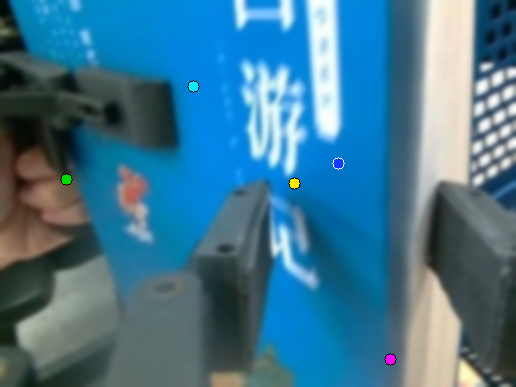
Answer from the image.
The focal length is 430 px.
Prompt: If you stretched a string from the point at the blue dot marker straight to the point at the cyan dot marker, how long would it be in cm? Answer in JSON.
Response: {"estimate_cm": 5.6}

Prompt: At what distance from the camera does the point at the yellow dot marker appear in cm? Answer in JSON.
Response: {"estimate_cm": 11.4}

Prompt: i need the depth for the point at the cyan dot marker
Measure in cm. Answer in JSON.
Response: {"estimate_cm": 13.2}

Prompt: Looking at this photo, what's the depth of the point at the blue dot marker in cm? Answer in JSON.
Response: {"estimate_cm": 10.0}

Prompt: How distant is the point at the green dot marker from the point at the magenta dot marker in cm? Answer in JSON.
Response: {"estimate_cm": 19.5}

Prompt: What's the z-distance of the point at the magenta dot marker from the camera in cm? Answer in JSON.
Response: {"estimate_cm": 9.4}

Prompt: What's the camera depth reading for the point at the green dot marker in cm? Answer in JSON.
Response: {"estimate_cm": 23.5}

